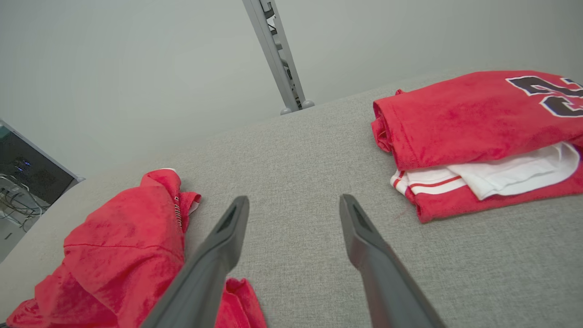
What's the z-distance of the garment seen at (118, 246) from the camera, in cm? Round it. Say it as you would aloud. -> nineteen centimetres
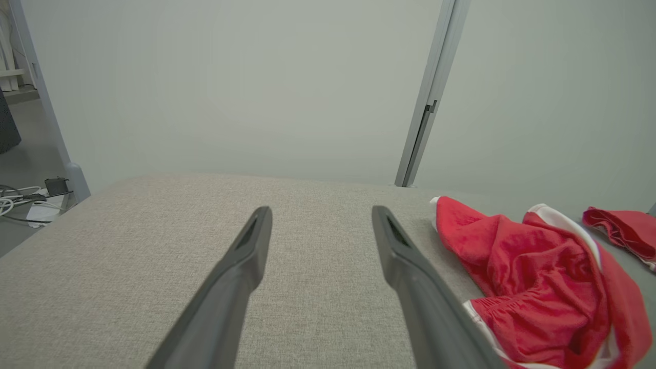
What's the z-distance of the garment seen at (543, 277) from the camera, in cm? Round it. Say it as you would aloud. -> twenty centimetres
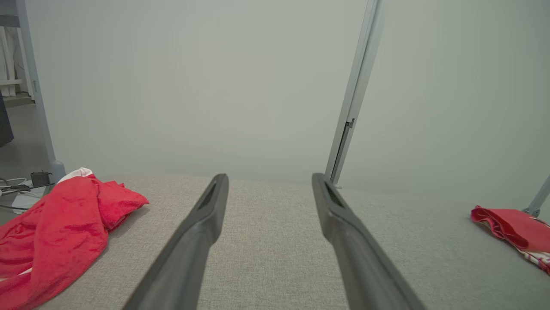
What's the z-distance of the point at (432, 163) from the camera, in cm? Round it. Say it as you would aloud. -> eighty-two centimetres
